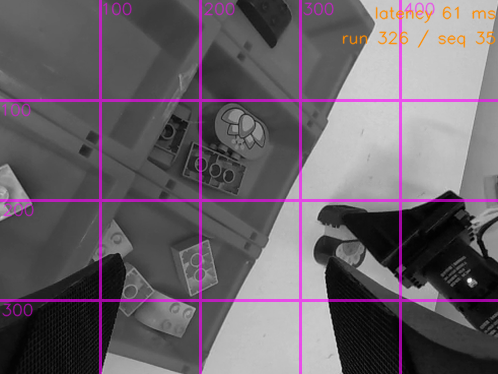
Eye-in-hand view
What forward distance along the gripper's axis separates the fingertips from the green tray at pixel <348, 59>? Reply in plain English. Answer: Measured along the approach axis, the fingertips are short of the green tray at pixel <348, 59> by 304 mm.
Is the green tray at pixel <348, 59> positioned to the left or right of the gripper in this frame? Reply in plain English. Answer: Compared with the jaws, the green tray at pixel <348, 59> is off to the right.
